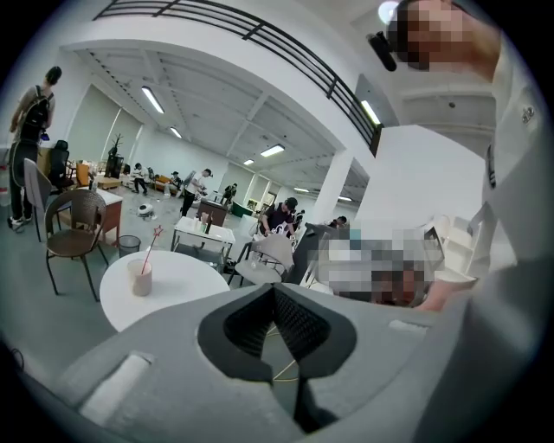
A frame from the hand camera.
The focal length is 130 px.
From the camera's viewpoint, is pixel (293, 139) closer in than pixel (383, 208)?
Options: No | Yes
No

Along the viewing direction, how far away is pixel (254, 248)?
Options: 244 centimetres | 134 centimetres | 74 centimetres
134 centimetres

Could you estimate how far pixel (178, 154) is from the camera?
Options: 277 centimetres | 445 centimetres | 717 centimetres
445 centimetres

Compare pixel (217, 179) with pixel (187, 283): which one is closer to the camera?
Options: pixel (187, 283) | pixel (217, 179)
pixel (187, 283)

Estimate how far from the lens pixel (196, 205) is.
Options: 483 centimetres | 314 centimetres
483 centimetres

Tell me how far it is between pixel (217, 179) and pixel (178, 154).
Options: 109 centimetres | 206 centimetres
206 centimetres

